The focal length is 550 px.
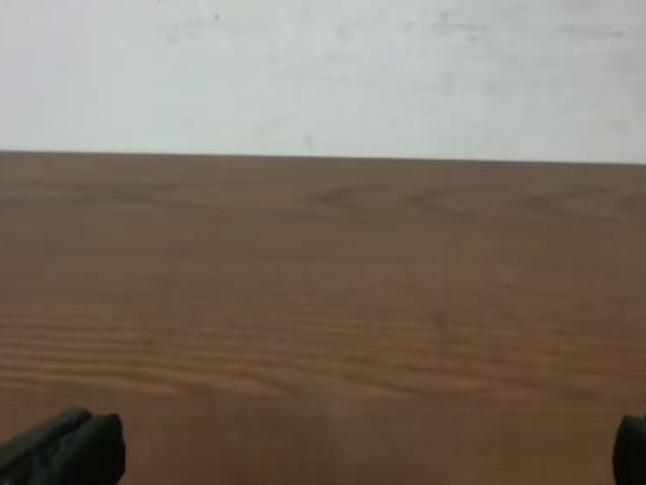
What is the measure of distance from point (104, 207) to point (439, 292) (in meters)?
0.321

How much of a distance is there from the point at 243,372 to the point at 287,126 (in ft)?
1.122

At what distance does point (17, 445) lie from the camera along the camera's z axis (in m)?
0.079

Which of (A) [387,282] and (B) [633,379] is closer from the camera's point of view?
(B) [633,379]

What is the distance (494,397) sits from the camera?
0.311 metres

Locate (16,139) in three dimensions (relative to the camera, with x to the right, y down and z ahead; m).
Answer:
(-0.341, -0.115, 0.647)

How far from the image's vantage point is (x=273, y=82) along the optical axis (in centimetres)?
58.7

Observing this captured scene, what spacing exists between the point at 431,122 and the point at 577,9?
0.181 m

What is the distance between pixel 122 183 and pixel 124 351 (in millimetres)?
255

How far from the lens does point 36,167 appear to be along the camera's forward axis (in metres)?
0.611

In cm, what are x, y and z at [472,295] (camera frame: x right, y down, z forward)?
(10.9, 3.9, 39.3)

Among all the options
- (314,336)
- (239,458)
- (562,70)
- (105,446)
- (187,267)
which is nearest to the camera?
(105,446)

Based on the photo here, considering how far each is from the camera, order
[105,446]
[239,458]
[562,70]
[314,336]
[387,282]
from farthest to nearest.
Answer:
[562,70], [387,282], [314,336], [239,458], [105,446]

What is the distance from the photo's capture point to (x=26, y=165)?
616 millimetres

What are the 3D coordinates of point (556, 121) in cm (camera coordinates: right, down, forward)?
(25.6, -13.3, 58.1)

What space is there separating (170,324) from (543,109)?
1.443 feet

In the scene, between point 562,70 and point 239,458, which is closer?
point 239,458

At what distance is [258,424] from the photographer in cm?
30.5

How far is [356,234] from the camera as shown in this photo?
0.471 meters

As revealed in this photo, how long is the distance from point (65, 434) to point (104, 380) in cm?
27.6

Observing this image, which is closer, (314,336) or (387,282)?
(314,336)

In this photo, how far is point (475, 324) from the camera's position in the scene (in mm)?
367

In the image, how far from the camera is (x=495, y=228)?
47.4cm
